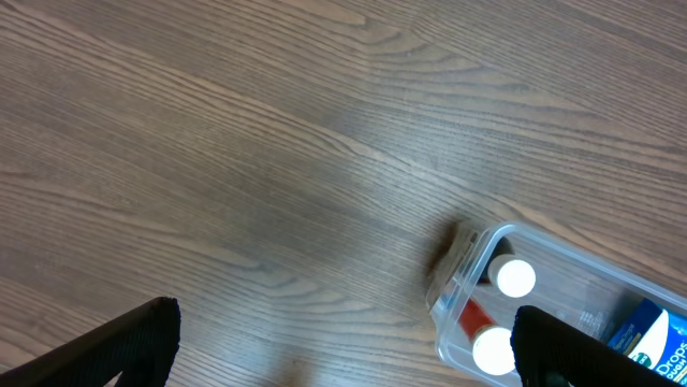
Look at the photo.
Measured left/right from the fingertips, the white cap at 511,274 sits 12.7 cm to the right.
The Euclidean distance from the gripper fingertips to the container at 585,291 is 40.2 cm.
Depth-wise, along the approach, the white cap at 511,274 lies in front of the fingers by 14.0 cm.
